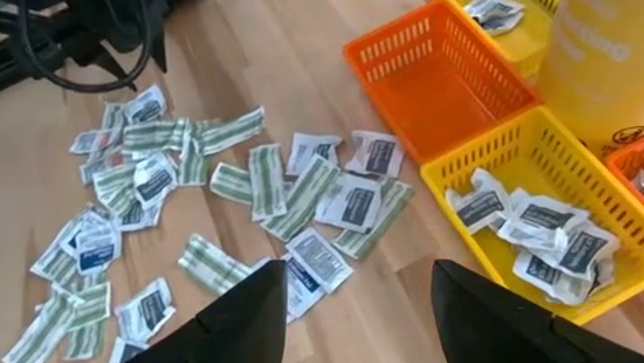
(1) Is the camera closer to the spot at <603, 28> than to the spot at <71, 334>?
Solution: yes
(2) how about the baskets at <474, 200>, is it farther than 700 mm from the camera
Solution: no
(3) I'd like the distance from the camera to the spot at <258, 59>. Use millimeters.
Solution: 526 mm
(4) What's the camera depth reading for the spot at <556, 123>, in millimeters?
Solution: 343 mm
